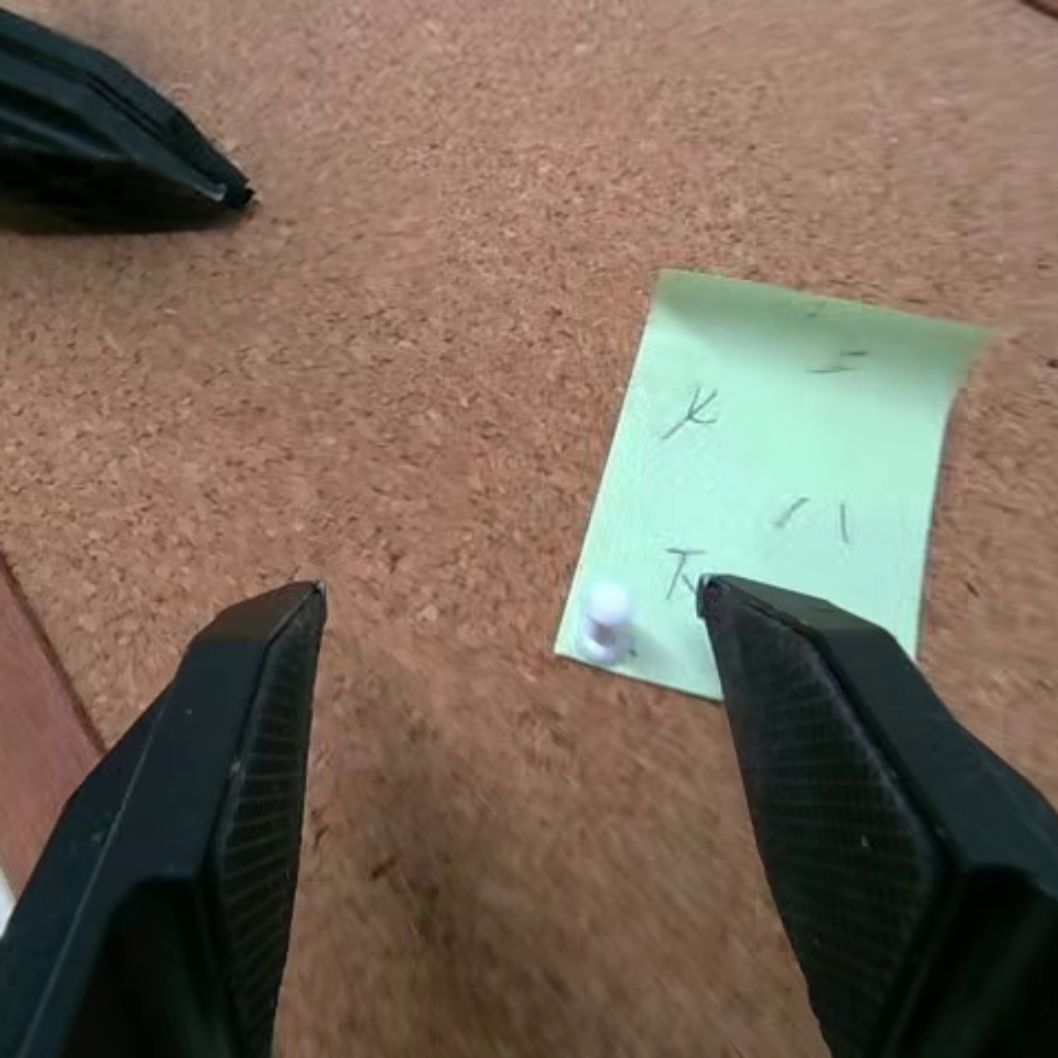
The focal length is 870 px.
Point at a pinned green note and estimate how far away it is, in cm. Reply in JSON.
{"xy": [779, 435], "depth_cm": 14.4}
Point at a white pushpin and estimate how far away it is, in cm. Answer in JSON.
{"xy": [607, 618], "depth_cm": 11.6}
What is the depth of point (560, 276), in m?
0.16
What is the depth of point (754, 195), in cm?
17.4
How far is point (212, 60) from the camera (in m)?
0.20
